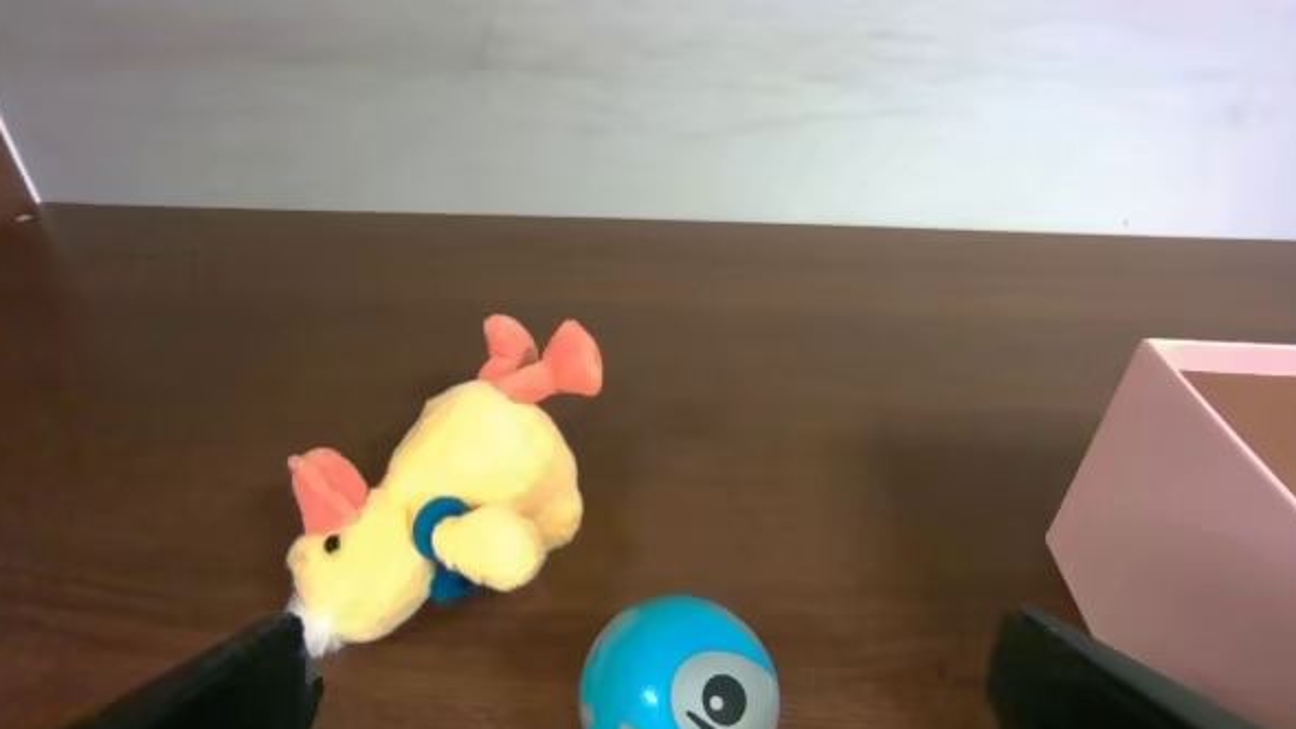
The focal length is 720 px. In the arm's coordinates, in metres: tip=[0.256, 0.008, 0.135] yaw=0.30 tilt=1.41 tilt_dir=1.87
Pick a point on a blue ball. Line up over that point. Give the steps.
Blue ball: pixel (679, 692)
Where the gripper would land: below the picture
Offset right in the picture ~ 0.008 m
Offset up in the picture ~ 0.050 m
Picture right, in the arm's axes = (cos(yaw), sin(yaw)) = (cos(0.30), sin(0.30)) = (0.955, 0.296)
Picture up, in the arm's axes = (-sin(yaw), cos(yaw)) = (-0.296, 0.955)
Move = offset right * picture right + offset up * picture up = 0.008 * (0.955, 0.296) + 0.050 * (-0.296, 0.955) = (-0.007, 0.050) m
Target = tip + move = (0.256, 0.008) + (-0.007, 0.050) = (0.249, 0.058) m
Length of the move = sqrt((-0.007)**2 + 0.050**2) = 0.050 m
Lined up already (within 0.02 m)? 0.050 >= 0.02, so no
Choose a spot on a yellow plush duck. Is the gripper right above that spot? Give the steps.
Yellow plush duck: pixel (440, 517)
Where the gripper would land: below the picture
Offset right in the picture ~ -0.074 m
Offset up in the picture ~ 0.119 m
Picture right, in the arm's axes = (cos(yaw), sin(yaw)) = (cos(0.30), sin(0.30)) = (0.955, 0.296)
Picture up, in the arm's axes = (-sin(yaw), cos(yaw)) = (-0.296, 0.955)
Move = offset right * picture right + offset up * picture up = -0.074 * (0.955, 0.296) + 0.119 * (-0.296, 0.955) = (-0.106, 0.092) m
Target = tip + move = (0.256, 0.008) + (-0.106, 0.092) = (0.150, 0.100) m
Length of the move = sqrt((-0.106)**2 + 0.092**2) = 0.140 m
Lined up (within 0.02 m)? 0.140 >= 0.02, so no
